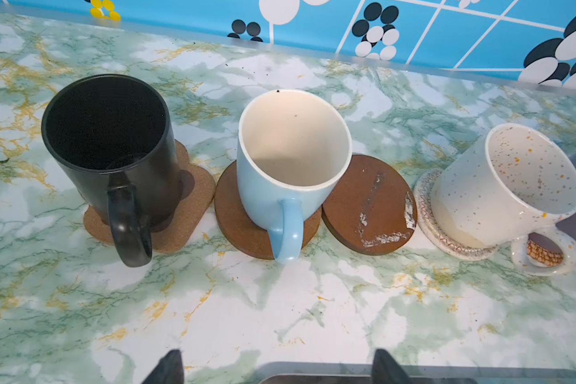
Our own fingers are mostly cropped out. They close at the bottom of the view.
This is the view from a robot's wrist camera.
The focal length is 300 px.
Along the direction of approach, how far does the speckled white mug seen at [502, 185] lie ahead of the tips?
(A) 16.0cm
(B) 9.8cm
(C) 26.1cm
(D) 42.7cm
A
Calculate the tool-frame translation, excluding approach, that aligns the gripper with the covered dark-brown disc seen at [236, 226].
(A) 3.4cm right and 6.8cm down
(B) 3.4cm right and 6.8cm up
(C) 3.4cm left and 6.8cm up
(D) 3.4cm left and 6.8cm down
D
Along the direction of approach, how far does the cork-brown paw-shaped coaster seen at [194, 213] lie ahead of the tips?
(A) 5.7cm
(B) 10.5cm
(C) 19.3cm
C
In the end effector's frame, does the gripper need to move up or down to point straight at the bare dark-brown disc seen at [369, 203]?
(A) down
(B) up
A
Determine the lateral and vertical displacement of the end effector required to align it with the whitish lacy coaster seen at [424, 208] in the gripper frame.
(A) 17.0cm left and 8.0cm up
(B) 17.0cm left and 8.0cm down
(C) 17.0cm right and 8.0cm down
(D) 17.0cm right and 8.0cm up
C
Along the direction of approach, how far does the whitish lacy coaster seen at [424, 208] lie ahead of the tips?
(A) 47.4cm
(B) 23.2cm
B
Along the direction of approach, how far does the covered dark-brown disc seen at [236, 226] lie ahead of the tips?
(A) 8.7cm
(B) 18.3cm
B
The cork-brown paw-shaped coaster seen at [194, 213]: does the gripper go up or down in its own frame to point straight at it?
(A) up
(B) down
B
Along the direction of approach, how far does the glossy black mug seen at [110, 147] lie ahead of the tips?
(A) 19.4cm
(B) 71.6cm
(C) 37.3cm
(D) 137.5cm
A
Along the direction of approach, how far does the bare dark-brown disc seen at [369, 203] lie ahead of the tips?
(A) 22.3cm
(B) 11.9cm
A
